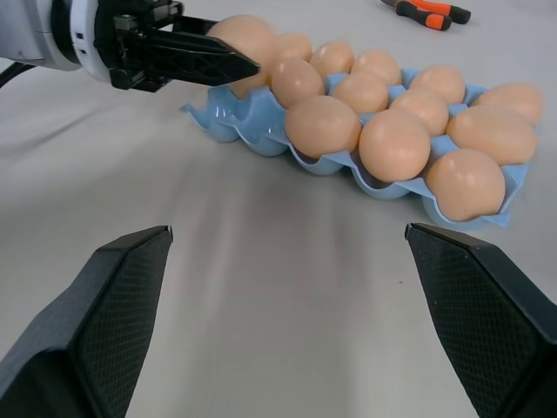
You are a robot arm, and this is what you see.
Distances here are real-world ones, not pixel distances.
Input: Compute the norm of the vector from the spot at column 189, row 50 to the spot at column 276, row 111.
Output: 8.9 centimeters
Input: Compute the norm of the vector from the spot at column 271, row 127 to the spot at column 49, row 22.
Output: 15.9 centimeters
Input: Compute the norm of the vector from the spot at column 495, row 402 to the spot at column 414, row 190.
Output: 15.0 centimeters
Input: The spot at column 495, row 402 or the spot at column 271, row 127: which one is farther away from the camera?
Output: The spot at column 271, row 127
